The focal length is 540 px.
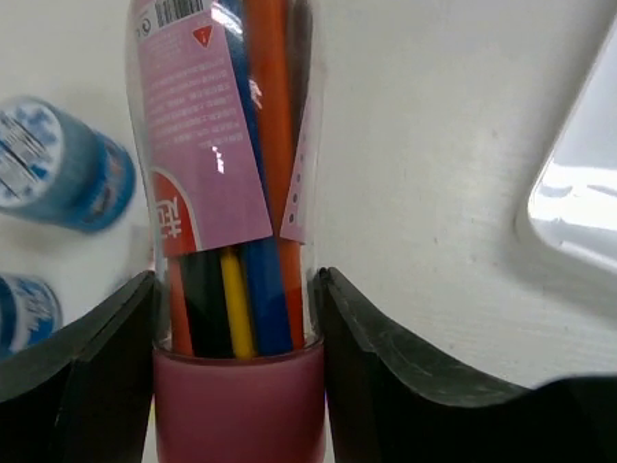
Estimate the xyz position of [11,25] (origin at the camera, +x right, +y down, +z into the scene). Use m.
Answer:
(-0.217, -0.151, 0.372)

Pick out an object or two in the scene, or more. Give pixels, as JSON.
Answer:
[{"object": "clear pen tube", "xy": [226, 222]}]

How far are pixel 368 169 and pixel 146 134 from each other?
191 mm

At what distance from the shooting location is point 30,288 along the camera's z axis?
0.309 metres

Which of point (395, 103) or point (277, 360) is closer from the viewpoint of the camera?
point (277, 360)

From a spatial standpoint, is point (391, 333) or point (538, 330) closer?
point (391, 333)

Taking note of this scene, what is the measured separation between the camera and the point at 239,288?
0.114 metres

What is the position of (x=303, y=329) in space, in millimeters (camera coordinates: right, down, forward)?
(-1, 22, 121)

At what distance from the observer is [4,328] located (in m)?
0.276

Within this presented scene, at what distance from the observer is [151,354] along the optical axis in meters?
0.123

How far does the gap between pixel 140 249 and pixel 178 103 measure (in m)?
0.222

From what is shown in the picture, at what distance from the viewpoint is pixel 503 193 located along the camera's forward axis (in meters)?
0.282

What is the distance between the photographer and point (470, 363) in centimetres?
27.2

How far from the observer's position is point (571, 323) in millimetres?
265

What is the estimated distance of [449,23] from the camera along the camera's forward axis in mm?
303

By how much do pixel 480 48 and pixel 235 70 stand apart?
22.6cm

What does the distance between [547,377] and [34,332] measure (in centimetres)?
26.9

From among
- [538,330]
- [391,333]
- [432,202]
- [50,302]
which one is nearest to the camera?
[391,333]
